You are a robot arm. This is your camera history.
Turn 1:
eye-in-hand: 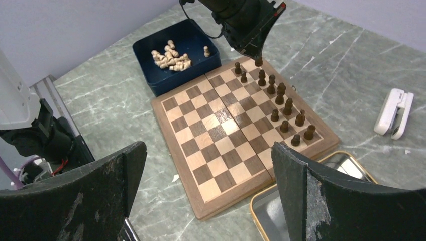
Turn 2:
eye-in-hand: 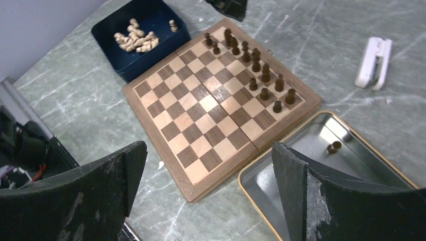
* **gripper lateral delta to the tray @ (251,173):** Right by 6.2 cm.
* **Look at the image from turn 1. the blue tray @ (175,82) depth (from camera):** 51.0 cm.
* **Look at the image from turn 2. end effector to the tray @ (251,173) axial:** 8.3 cm.
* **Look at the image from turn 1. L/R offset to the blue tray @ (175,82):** Left by 9.1 cm.
